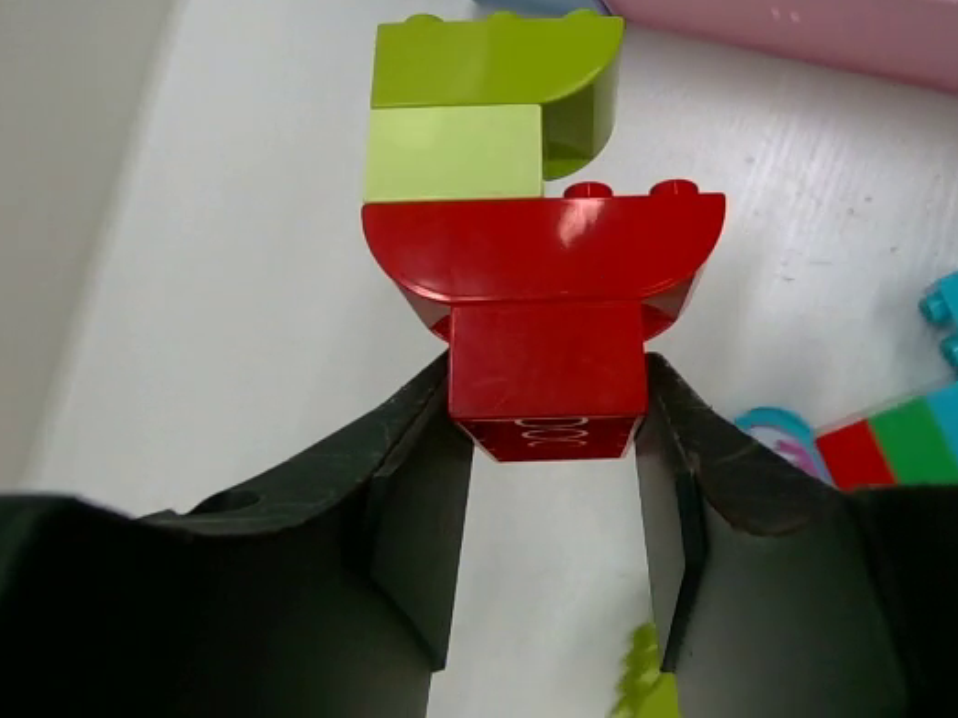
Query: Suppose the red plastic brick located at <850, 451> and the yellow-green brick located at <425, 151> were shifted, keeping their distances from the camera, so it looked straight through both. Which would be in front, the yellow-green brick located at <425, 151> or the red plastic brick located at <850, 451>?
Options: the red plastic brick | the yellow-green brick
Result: the yellow-green brick
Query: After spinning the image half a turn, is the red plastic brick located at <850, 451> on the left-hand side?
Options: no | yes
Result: yes
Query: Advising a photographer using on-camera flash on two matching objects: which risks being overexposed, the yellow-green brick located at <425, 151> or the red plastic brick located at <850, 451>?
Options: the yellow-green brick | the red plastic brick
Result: the yellow-green brick
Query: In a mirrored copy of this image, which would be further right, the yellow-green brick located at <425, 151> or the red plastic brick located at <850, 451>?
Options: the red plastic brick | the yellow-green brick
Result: the yellow-green brick
